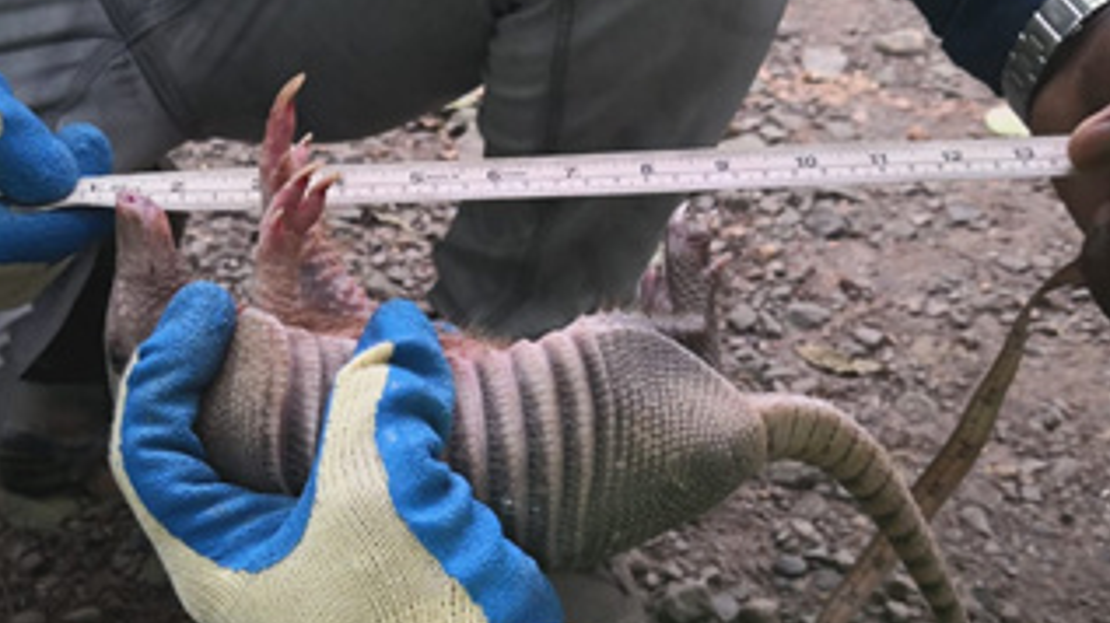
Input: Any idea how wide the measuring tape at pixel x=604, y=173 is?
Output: 1.5 cm
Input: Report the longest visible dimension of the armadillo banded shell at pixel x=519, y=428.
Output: 18.1 cm
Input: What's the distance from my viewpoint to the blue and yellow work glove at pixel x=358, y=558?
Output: 56.4 cm
